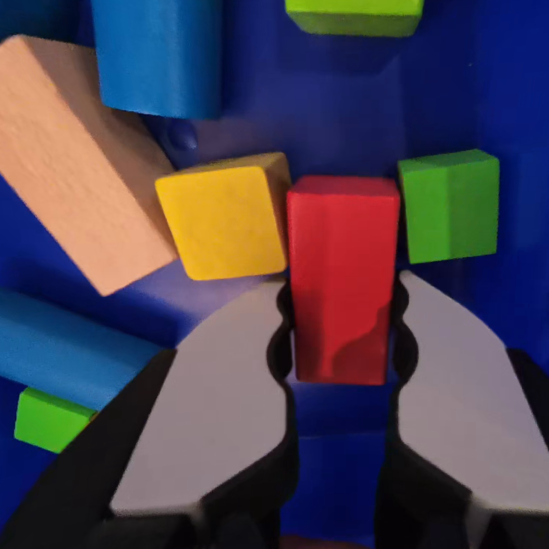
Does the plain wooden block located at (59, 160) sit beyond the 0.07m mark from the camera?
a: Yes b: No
a
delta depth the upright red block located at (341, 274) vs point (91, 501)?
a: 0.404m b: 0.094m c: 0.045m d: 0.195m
c
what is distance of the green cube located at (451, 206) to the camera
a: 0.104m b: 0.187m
a
